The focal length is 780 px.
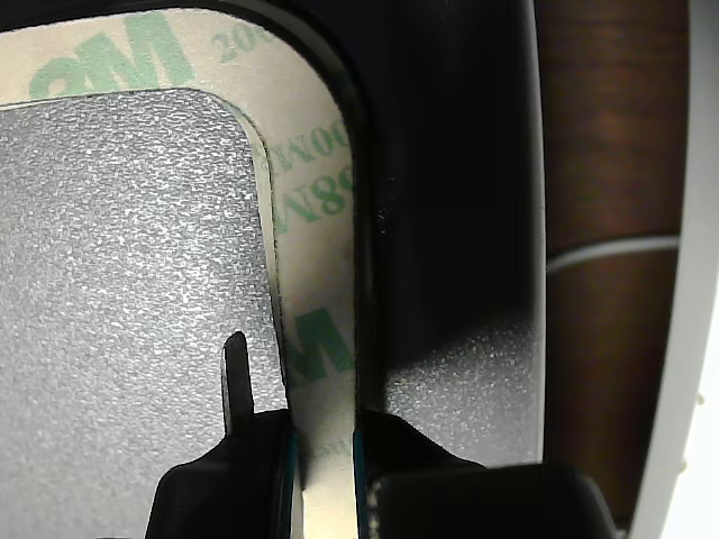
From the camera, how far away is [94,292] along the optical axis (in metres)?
0.131

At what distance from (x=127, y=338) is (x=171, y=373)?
11 millimetres

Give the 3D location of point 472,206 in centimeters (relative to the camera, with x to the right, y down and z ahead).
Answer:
(1.6, -1.3, 12.2)

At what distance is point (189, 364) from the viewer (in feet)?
0.459

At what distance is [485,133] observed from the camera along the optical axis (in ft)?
0.378

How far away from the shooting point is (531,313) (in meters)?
0.134

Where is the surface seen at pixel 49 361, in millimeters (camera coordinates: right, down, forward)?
(-64, 15, 140)

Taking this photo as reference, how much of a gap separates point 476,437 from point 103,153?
8.8cm

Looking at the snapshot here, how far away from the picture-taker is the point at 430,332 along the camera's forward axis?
0.136m

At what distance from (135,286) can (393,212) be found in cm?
4.7

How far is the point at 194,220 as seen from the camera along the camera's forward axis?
12.3 centimetres

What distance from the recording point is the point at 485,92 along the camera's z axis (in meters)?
0.111

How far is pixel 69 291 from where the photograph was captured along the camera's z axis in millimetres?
131

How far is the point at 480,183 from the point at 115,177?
59mm

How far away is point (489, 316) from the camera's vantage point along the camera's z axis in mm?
134

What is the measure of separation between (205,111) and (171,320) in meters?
0.041

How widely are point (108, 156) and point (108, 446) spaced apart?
67mm

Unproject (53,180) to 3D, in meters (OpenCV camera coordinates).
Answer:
(-0.054, -0.018, 0.119)
